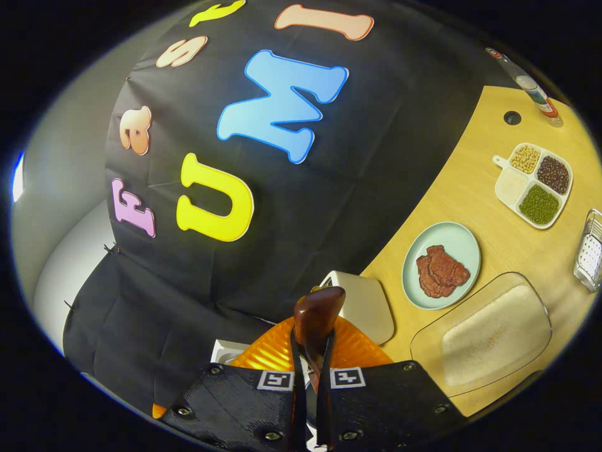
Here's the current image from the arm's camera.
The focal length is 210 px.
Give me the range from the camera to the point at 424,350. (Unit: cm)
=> 28.4 centimeters
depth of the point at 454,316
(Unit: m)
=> 0.265 meters
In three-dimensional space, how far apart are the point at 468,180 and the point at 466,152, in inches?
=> 3.8 inches
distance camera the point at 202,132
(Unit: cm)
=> 50.1 centimeters
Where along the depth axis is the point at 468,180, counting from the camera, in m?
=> 0.334 meters
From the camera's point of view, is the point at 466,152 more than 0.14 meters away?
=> yes
